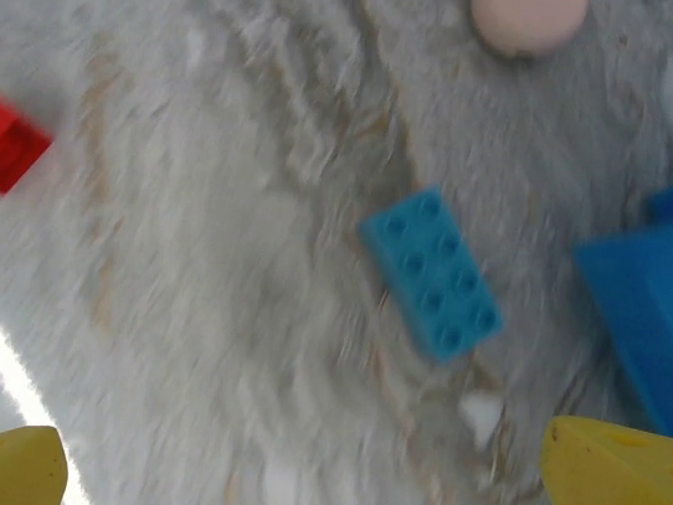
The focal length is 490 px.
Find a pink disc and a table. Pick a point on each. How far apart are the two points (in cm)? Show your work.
Pink disc: at (528, 4), depth ≈ 20.3 cm
Table: at (210, 359), depth ≈ 19.9 cm
Gap in the image plane ≈ 20.0 cm
Depth gap = 20.3 − 19.9 = 0.4 cm
Straight-line distance = √(gap in the image plane² + depth gap²) = √(20.0² + 0.4²) = 20.0 cm
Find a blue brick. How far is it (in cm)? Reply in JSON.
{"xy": [432, 273], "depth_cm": 19.2}
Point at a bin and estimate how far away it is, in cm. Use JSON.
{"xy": [643, 321], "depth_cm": 17.4}
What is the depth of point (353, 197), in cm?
20.9
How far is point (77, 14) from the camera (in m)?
0.20
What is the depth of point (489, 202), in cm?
21.6
